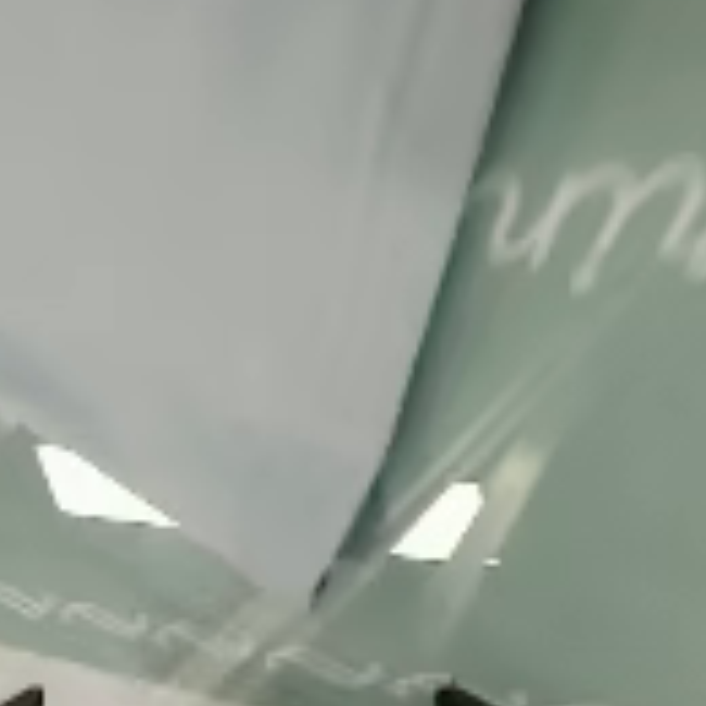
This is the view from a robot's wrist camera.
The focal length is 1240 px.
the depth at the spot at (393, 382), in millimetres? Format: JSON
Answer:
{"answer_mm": 252}
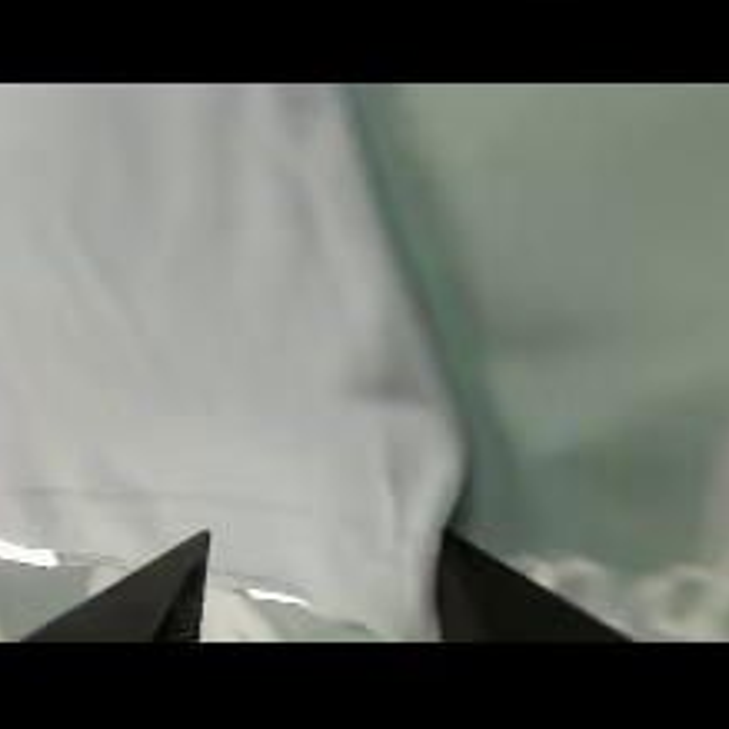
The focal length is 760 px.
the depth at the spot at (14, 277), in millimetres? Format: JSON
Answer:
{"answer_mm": 220}
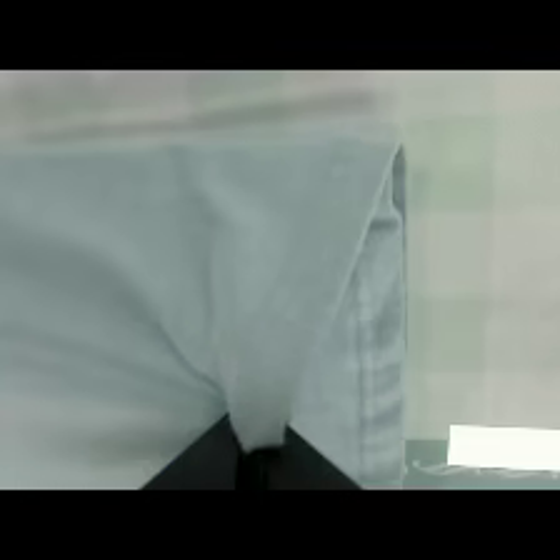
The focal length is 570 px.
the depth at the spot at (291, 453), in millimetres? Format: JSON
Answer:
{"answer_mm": 151}
